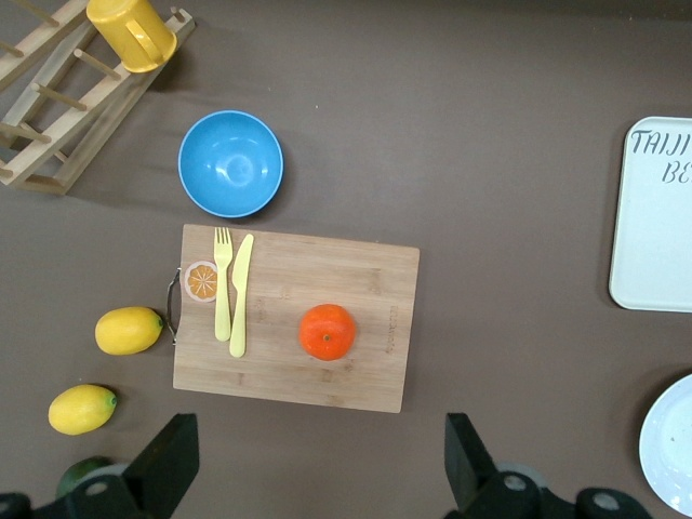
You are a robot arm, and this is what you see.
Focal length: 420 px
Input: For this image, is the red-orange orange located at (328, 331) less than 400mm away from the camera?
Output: No
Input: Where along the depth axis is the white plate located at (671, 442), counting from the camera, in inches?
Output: About 23.4in
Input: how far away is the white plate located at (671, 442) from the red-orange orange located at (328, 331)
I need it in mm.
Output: About 521mm
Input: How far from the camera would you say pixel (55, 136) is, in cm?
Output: About 50.3cm
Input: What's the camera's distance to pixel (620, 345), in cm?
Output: About 59.1cm
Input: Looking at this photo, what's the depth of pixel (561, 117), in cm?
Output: About 57.0cm
